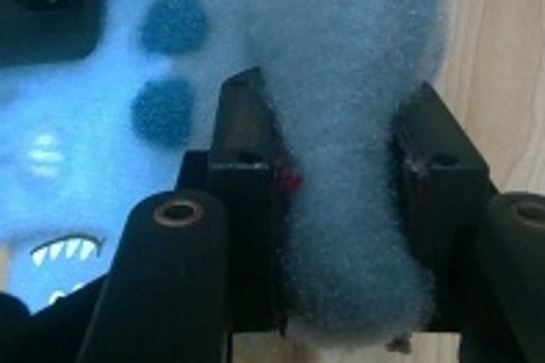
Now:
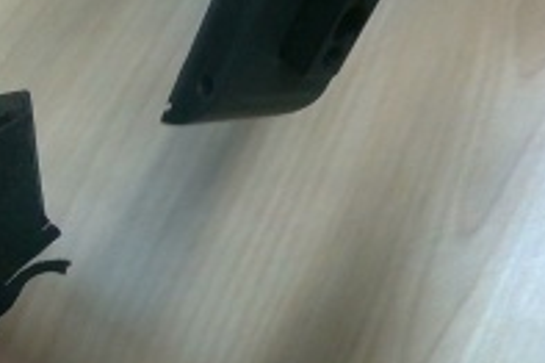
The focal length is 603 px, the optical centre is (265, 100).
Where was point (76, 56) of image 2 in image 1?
hidden
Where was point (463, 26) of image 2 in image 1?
hidden
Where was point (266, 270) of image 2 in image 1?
out of view
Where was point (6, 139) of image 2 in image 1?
on the gripper
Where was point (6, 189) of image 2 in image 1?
on the gripper
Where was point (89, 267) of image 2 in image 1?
out of view
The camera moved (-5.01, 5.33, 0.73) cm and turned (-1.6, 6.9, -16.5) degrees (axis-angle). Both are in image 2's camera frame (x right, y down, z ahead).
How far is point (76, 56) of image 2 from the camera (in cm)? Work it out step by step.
In image 1: hidden, so can't triangulate
Depth by eye ~ 23.2 cm
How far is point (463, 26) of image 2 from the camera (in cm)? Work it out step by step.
In image 1: hidden, so can't triangulate
Depth by eye ~ 21.5 cm
